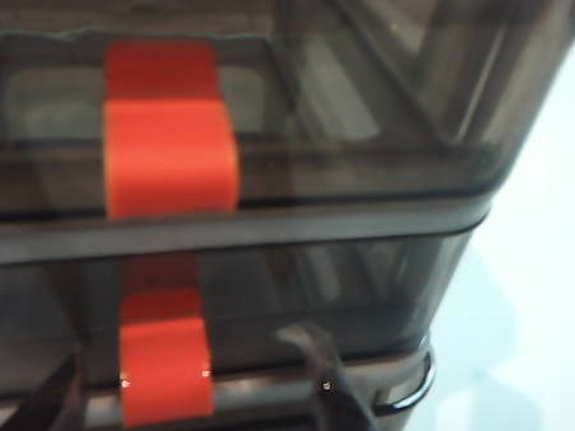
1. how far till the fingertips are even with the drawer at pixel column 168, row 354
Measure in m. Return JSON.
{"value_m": 0.006}
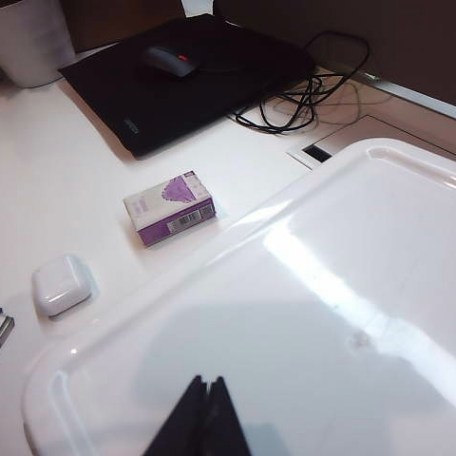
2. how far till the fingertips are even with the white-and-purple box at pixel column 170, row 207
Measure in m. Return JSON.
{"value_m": 0.285}
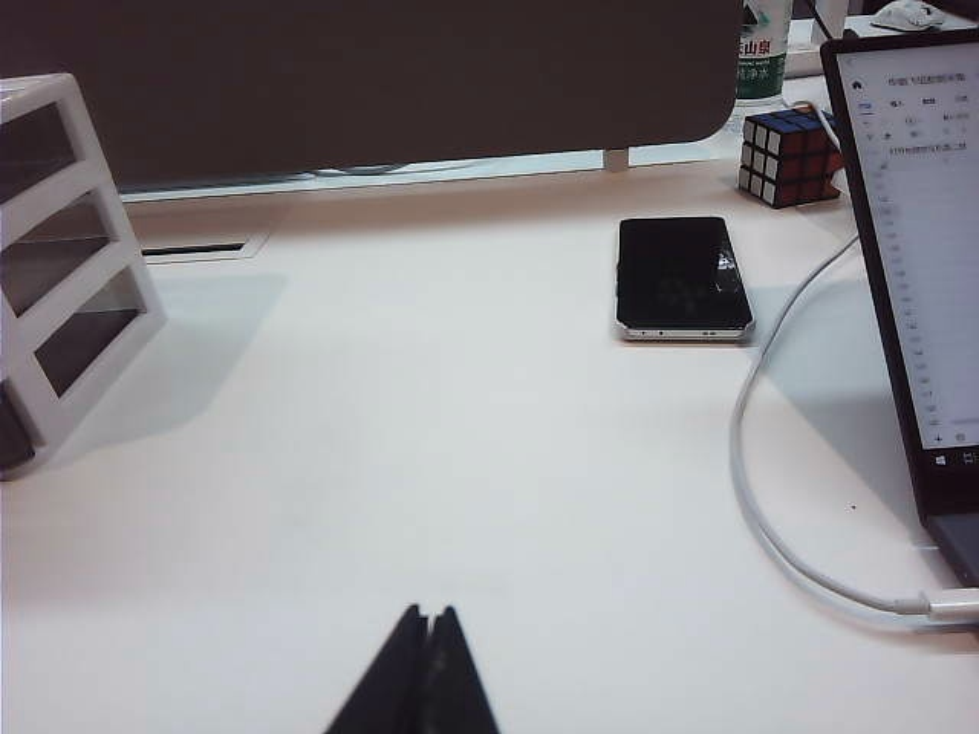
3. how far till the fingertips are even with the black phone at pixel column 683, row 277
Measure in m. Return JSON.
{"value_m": 0.347}
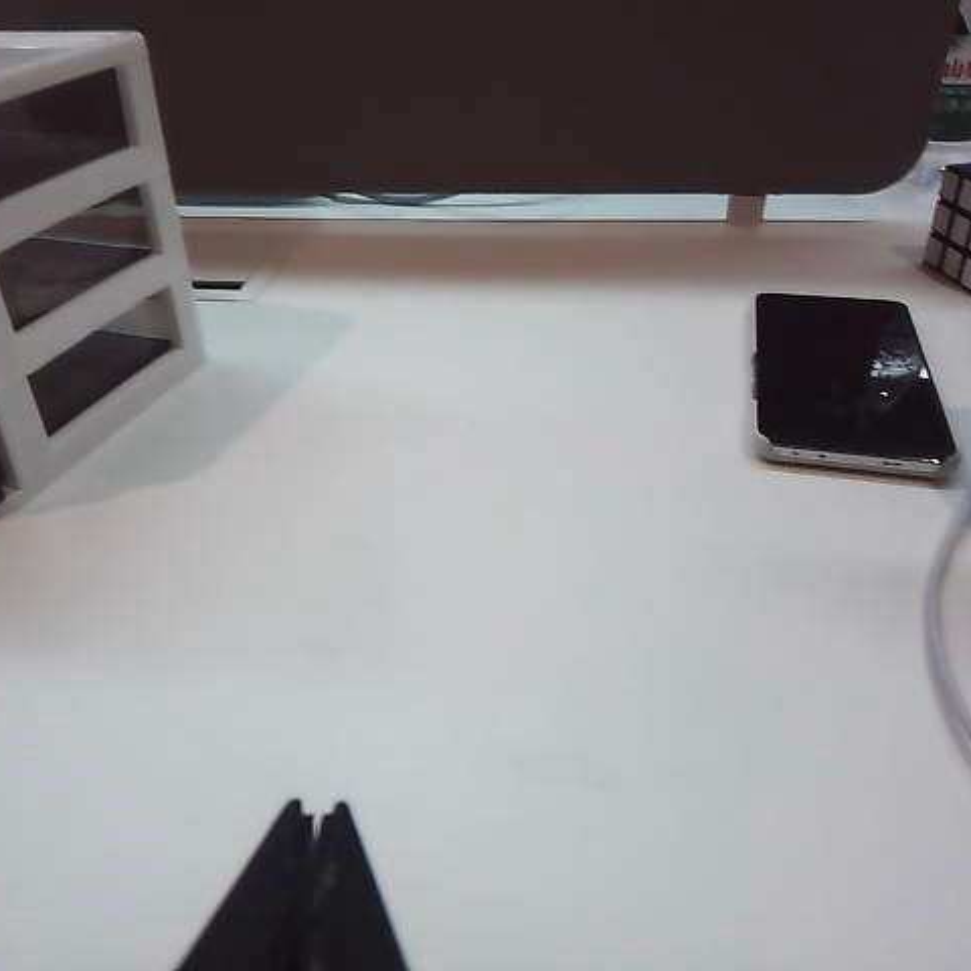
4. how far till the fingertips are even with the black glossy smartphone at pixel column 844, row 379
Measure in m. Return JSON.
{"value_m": 0.328}
